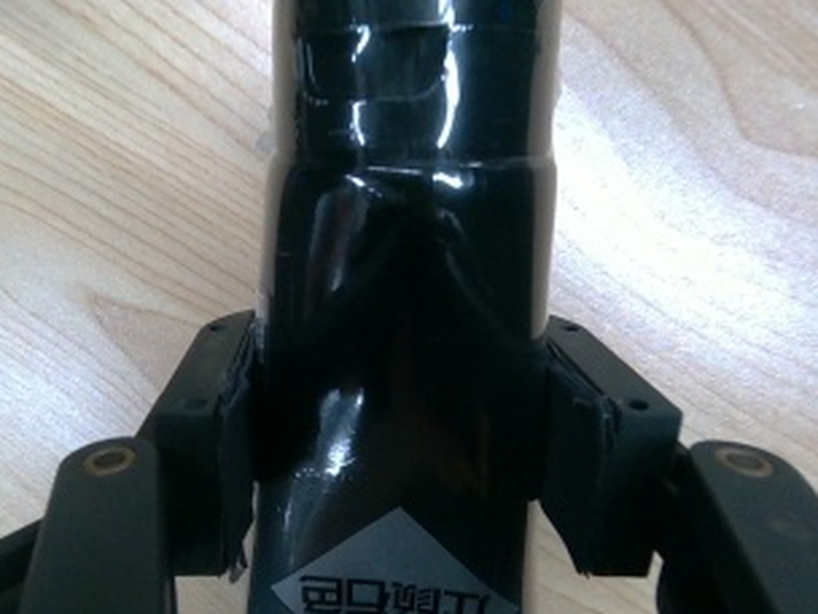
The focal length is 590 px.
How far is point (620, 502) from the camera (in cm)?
7.1
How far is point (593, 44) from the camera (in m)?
0.132
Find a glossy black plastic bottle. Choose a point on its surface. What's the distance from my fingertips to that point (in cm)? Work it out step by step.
Where the fingertips would meet: pixel (384, 356), depth ~ 11.2 cm
Glossy black plastic bottle: pixel (413, 195), depth ~ 7.0 cm
Ahead = object depth - fingertip depth = 7.0 - 11.2 = -4.2 cm
Right of the fingertips ~ 0.0 cm
Down from the fingertips ~ -2.2 cm
Total distance = sqrt(ahead**2 + right**2 + down**2) = sqrt((-4.2)**2 + 0.0**2 + (-2.2)**2) = 4.7 cm
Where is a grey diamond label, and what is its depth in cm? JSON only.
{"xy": [388, 591], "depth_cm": 7.8}
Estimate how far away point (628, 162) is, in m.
0.133
